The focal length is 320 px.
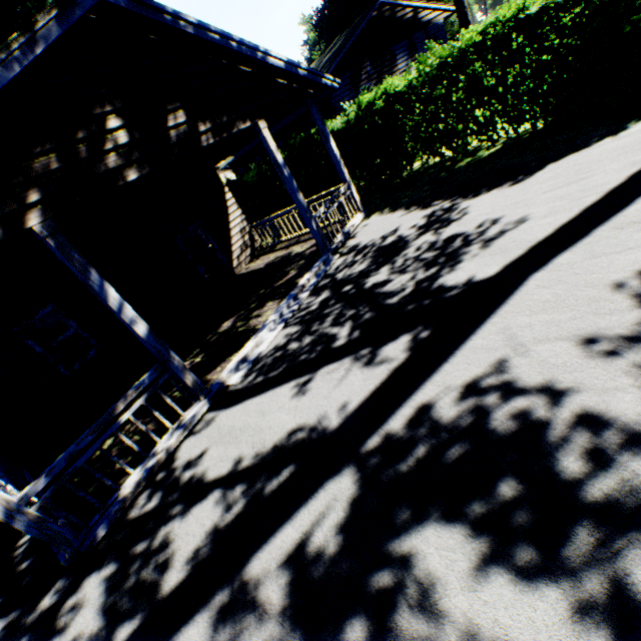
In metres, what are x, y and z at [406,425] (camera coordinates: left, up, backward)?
(-0.92, -1.13, -3.45)

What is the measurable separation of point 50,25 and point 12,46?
68 centimetres

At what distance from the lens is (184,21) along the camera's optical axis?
536cm

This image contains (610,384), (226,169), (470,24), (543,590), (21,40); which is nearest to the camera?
(543,590)

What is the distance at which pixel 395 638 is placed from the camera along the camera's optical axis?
2164mm

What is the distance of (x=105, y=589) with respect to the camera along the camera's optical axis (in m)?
3.67

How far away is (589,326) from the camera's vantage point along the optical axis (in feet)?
10.9

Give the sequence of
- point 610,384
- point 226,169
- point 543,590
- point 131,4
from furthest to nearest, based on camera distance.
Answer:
1. point 226,169
2. point 131,4
3. point 610,384
4. point 543,590

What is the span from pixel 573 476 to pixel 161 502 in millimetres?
4694

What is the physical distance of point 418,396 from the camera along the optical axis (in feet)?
12.0

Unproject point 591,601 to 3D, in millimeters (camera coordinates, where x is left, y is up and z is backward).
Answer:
(-1589, -1648, -1880)

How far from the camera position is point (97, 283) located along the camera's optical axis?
4.57 meters

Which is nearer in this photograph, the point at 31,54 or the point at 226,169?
the point at 31,54

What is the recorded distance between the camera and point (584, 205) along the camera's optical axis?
501 cm

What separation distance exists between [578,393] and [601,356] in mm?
492

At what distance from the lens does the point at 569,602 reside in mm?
1918

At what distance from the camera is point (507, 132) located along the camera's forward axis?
875 cm

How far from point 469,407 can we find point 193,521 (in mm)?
3433

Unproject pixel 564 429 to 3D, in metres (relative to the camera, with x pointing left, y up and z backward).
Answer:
(-2.03, -0.90, -2.67)

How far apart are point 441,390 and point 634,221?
3.50m

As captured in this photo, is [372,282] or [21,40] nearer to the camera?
[21,40]

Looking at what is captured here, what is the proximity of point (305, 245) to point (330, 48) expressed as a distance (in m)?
18.3
